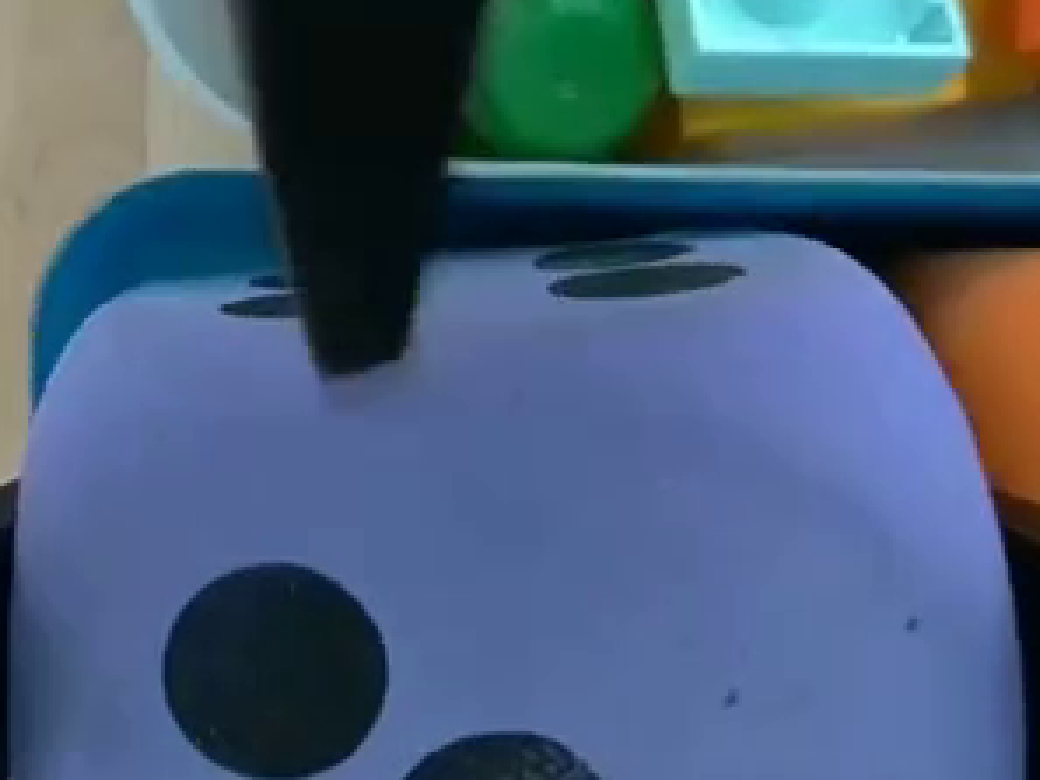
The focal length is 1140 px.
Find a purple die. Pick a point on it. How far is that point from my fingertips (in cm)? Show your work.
Where the fingertips would meet: at (480, 519), depth ~ 10.9 cm
Purple die: at (516, 645), depth ~ 7.5 cm
Forward = object depth - fingertip depth = 7.5 - 10.9 = -3.4 cm
Right of the fingertips ~ -0.1 cm
Down from the fingertips ~ 0.3 cm
Total distance = sqrt(forward**2 + right**2 + down**2) = sqrt((-3.4)**2 + (-0.1)**2 + 0.3**2) = 3.4 cm
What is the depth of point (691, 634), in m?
0.075
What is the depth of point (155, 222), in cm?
11.0
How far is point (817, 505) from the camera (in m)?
0.076
